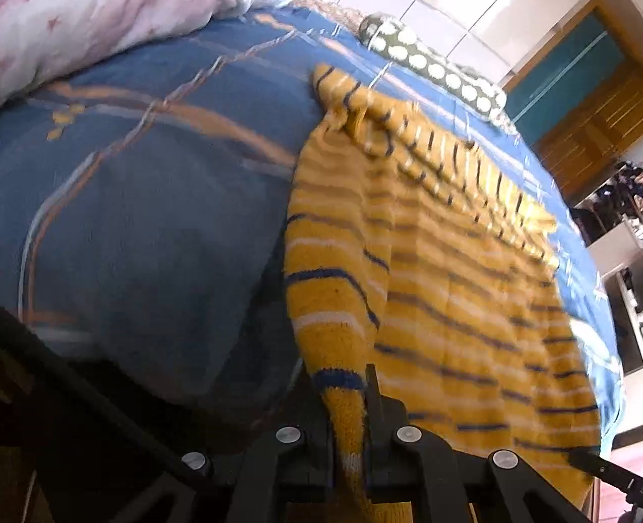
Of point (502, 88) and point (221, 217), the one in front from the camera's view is point (221, 217).
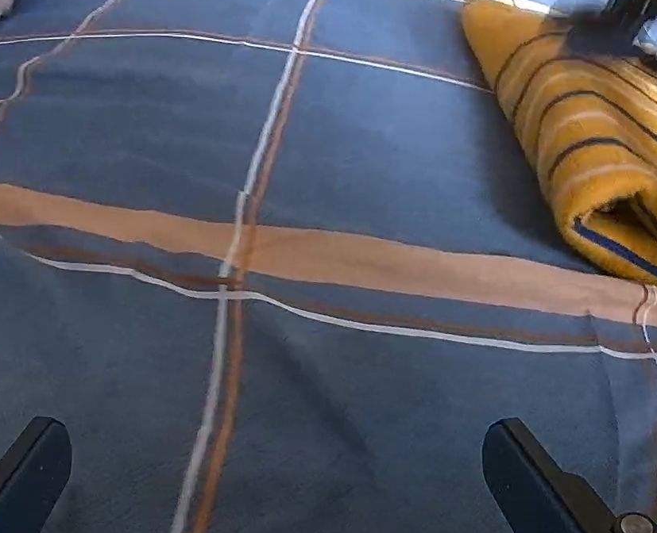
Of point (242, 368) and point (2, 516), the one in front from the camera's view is point (2, 516).
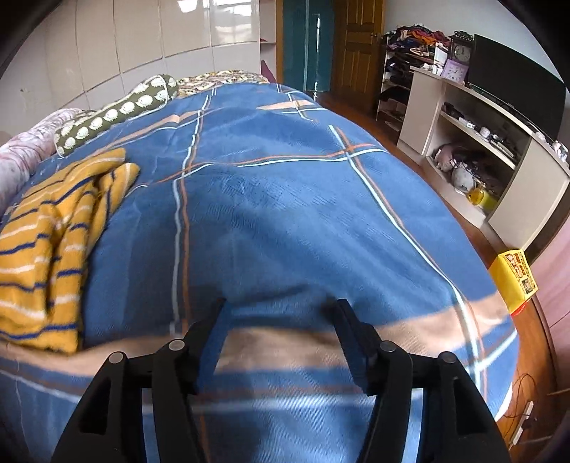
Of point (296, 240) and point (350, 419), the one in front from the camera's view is point (350, 419).
